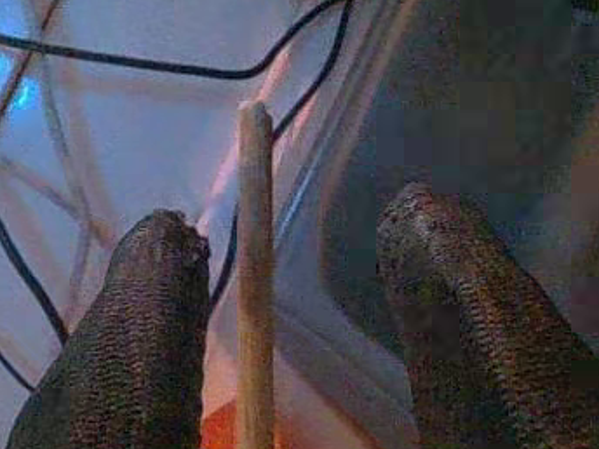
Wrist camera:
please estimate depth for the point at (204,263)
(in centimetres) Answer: 9.6
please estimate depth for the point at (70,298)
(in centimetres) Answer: 49.0
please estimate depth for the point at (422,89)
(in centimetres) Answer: 46.3
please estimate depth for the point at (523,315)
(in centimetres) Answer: 7.3
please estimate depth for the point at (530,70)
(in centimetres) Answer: 48.1
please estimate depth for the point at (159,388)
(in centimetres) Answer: 6.8
